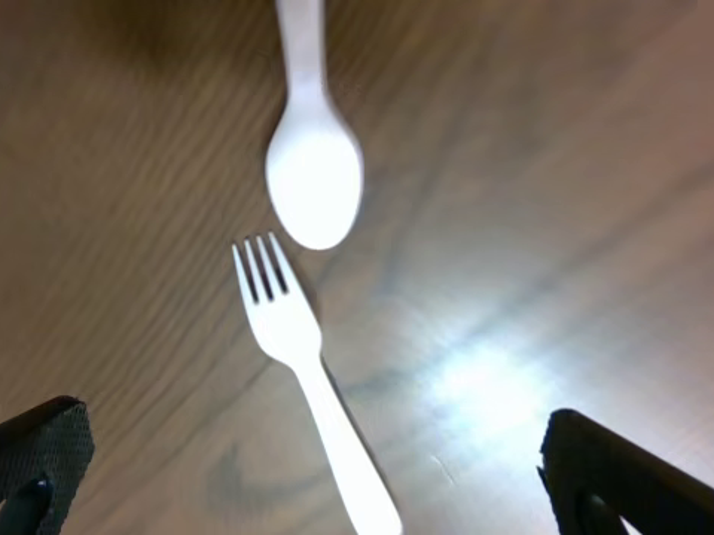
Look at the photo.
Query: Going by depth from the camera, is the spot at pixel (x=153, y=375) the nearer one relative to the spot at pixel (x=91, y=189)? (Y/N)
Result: N
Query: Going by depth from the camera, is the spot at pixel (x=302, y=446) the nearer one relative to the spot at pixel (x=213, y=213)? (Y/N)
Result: N
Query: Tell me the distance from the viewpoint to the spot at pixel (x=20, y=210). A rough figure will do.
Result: Around 18 cm.
